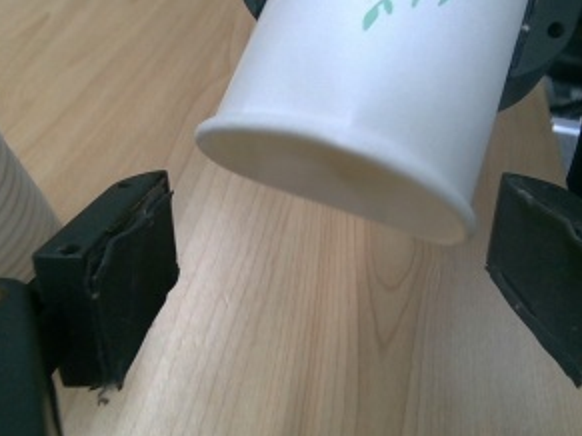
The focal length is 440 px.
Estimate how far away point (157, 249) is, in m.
0.093
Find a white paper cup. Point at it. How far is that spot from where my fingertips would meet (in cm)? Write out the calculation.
Where the fingertips would meet: at (344, 211), depth ≈ 11.2 cm
White paper cup: at (351, 123), depth ≈ 7.1 cm
Ahead = object depth - fingertip depth = 7.1 - 11.2 = -4.1 cm
Right of the fingertips ≈ -0.3 cm
Down from the fingertips ≈ -1.5 cm
Straight-line distance = √(ahead² + right² + down²) = √((-4.1)² + (-0.3)² + (-1.5)²) = 4.4 cm
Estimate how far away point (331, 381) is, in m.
0.181
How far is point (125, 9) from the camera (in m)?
0.350
